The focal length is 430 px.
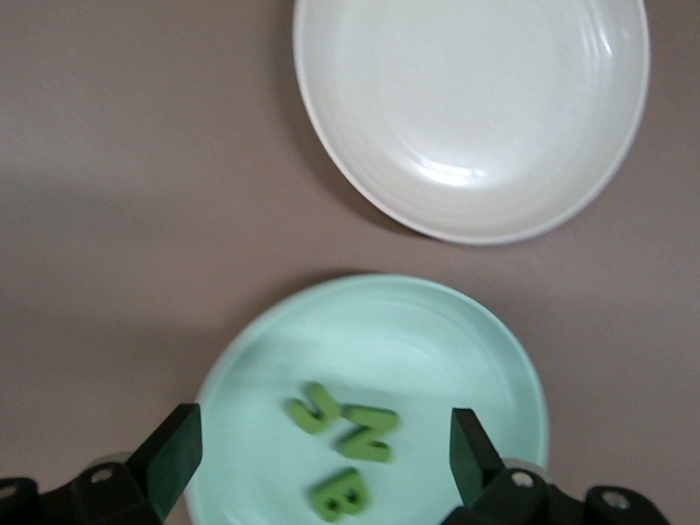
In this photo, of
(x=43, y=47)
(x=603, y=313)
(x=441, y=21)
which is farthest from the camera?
(x=603, y=313)

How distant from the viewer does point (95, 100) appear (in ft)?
0.693

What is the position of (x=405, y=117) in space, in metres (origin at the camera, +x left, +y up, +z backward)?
(-0.029, 0.084, -0.236)

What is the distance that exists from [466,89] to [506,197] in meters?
0.066

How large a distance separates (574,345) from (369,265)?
0.147 m

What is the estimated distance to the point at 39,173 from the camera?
209mm

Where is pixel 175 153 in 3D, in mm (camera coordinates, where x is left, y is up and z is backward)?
(93, 59, -220)

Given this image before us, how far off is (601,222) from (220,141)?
0.236 meters

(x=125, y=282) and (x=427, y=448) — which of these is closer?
(x=125, y=282)

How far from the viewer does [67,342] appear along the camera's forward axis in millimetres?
218

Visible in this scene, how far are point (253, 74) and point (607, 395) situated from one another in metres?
0.297

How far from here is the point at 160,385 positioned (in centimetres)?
22.8

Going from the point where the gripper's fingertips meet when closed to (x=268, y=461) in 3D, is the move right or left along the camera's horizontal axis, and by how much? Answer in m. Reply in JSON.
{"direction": "left", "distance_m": 0.037}

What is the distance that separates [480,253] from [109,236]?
0.677 ft

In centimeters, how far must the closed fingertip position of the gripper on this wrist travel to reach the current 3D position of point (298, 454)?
9.1

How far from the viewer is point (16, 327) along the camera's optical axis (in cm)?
21.3

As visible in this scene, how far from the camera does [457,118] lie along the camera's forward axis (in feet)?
0.796

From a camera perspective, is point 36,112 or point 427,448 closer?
point 36,112

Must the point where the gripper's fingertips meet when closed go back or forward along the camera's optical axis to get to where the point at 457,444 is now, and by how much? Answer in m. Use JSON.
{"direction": "back", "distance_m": 0.025}

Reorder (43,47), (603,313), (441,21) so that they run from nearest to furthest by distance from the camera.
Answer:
(43,47) → (441,21) → (603,313)

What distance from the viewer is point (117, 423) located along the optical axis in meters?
0.226

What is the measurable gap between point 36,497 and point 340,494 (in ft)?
0.557

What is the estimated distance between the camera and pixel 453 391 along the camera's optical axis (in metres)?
0.252

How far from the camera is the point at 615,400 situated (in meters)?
0.282

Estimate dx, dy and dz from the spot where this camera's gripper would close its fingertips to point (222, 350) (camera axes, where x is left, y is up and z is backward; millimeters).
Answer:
(62, 16, -68)

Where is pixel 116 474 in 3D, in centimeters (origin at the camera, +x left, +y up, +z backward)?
(6.2, -5.4, -11.0)

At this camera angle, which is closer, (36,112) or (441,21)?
(36,112)
